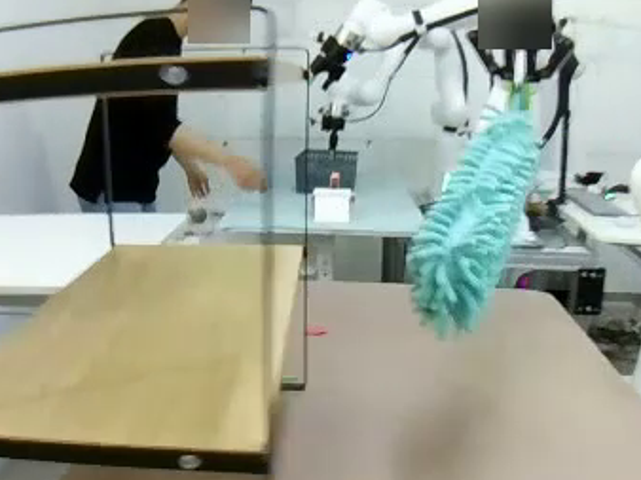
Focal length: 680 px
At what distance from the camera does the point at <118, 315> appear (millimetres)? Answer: ~483 millimeters.
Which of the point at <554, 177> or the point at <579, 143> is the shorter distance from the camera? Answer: The point at <554, 177>.
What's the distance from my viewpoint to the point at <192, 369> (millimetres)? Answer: ~396 millimeters.
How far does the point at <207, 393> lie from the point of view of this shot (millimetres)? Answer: ~363 millimeters.
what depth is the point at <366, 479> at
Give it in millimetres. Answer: ~558 millimeters.
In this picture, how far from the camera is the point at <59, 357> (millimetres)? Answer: ~409 millimeters.
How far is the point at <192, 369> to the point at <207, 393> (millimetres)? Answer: ~37 millimeters.
